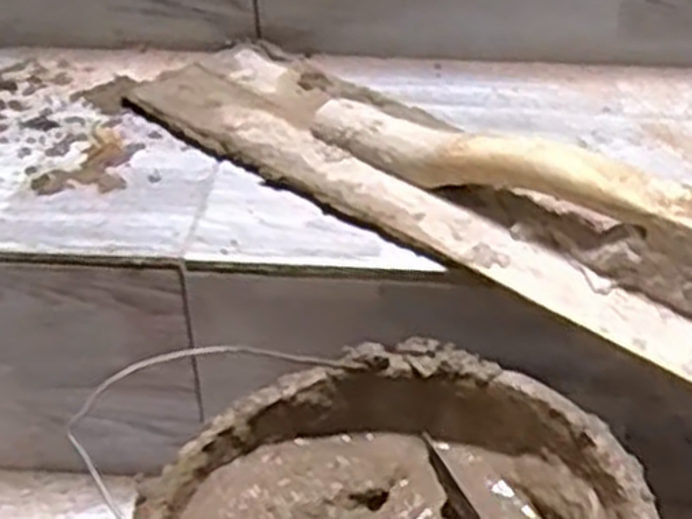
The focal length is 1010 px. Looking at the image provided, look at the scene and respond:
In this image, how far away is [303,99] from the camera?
0.73 meters

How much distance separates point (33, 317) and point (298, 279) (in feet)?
0.55

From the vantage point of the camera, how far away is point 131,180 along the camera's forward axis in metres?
0.67

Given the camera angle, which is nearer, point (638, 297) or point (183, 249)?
point (638, 297)

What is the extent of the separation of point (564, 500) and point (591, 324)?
9.3 centimetres

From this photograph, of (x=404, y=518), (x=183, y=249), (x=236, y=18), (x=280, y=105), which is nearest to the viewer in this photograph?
(x=404, y=518)

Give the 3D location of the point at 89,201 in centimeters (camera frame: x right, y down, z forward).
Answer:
(-16.1, -3.6, 64.9)

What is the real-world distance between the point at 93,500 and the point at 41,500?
34 mm

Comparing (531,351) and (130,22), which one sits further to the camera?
(130,22)

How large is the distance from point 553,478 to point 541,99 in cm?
31.9

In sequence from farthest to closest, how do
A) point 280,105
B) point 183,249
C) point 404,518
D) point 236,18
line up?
point 236,18 > point 280,105 > point 183,249 > point 404,518

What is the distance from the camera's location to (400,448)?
0.58 meters

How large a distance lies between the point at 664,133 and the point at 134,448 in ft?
1.39

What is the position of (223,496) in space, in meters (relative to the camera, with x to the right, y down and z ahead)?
(-0.064, 0.124, 0.534)

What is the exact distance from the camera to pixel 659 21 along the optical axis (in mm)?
758

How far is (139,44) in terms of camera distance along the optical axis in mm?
831

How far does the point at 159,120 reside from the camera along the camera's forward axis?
2.381ft

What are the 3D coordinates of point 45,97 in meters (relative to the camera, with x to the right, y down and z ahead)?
(-0.221, -0.119, 0.763)

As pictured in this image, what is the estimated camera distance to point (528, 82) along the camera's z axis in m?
0.77

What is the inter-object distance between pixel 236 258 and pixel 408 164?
0.410 ft

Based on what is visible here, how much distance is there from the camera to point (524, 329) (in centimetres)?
60.5

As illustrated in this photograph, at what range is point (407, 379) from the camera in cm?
56.4

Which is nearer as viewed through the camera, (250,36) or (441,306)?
(441,306)
